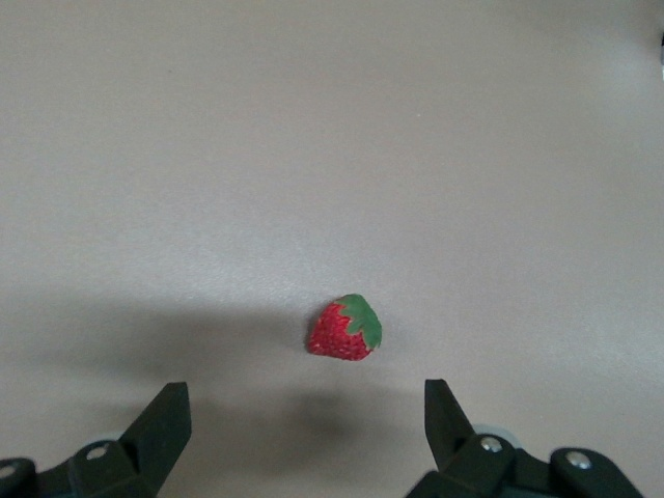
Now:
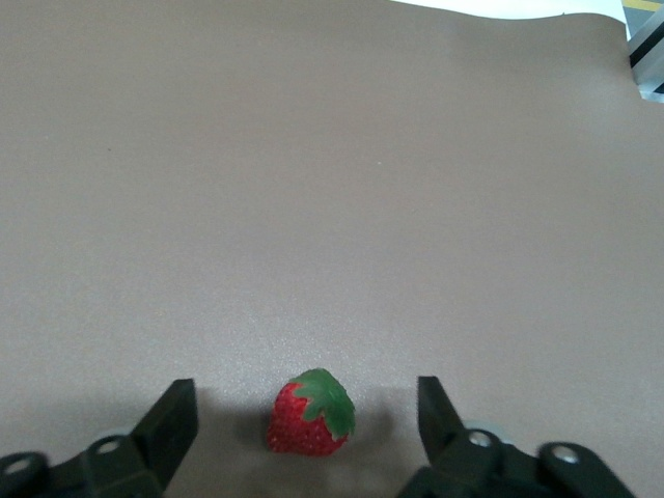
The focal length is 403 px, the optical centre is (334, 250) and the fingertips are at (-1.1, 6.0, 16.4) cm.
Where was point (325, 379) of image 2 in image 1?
[362, 303]
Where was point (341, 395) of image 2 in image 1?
[374, 317]
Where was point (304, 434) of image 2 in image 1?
[345, 343]
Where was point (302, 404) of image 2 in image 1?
[345, 321]
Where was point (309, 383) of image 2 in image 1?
[351, 305]
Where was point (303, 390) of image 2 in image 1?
[346, 311]
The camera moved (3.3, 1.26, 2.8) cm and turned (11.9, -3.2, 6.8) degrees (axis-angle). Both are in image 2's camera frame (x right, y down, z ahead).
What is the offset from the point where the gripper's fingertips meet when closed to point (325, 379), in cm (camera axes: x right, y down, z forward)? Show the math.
Same point in image 1: (362, 303)
Lens distortion: small
Without the rotation = (362, 303) rotated by (-11.9, 3.2, -6.8) degrees = (398, 387)
Parallax in x = 398 - 325 = 73 px
Pixels from centre = 398 - 334 = 64 px
Depth = (focal length * move right - pixels from centre * move ahead) / parallax = (403 * 3.3 - 64 * 2.8) / 73 = (1329.9 - 179.2) / 73 = 1150.7 / 73 = 15.8 cm
Right of the camera = (x - centre x) * depth / focal length = (325 - 334) * 15.8 / 403 = -0.4 cm
Down from the camera = (y - centre y) * depth / focal length = (379 - 250) * 15.8 / 403 = 5.1 cm
Offset = (right, down, depth) - fingertips = (-0.4, 5.1, 15.8) - (-1.1, 6.0, 16.4) = (0.7, -0.9, -0.6) cm
Between the fingers? yes
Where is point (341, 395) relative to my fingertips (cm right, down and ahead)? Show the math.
Same point in image 1: (374, 317)
Lens distortion: small
Without the rotation = (374, 317) rotated by (-11.9, 3.2, -6.8) degrees = (413, 401)
Parallax in x = 413 - 341 = 72 px
Pixels from centre = 413 - 334 = 79 px
Depth = (focal length * move right - pixels from centre * move ahead) / parallax = (403 * 3.3 - 79 * 2.8) / 72 = (1329.9 - 221.2) / 72 = 1108.7 / 72 = 15.4 cm
Right of the camera = (x - centre x) * depth / focal length = (341 - 334) * 15.4 / 403 = 0.3 cm
Down from the camera = (y - centre y) * depth / focal length = (395 - 250) * 15.4 / 403 = 5.5 cm
Offset = (right, down, depth) - fingertips = (0.3, 5.5, 15.4) - (-1.1, 6.0, 16.4) = (1.4, -0.5, -1.0) cm
Between the fingers? yes
